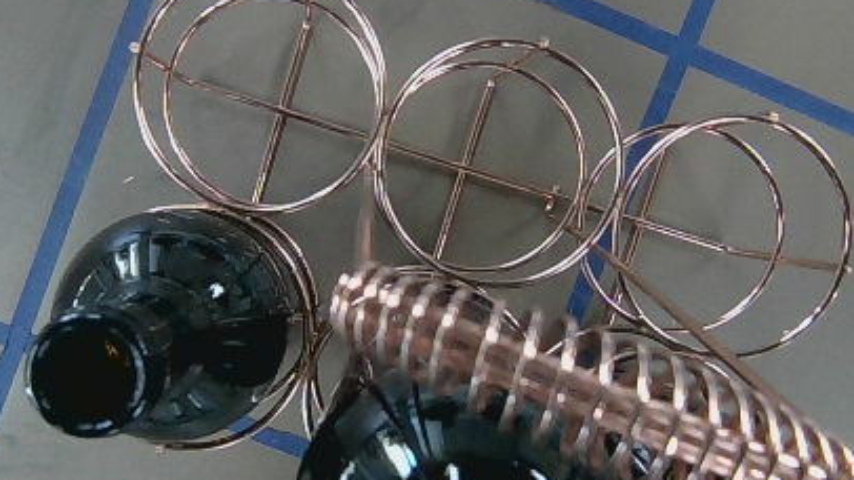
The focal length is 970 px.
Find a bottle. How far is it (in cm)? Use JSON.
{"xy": [173, 333], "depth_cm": 23.0}
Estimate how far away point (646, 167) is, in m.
0.449
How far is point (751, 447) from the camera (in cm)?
14.4
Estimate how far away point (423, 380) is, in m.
0.148
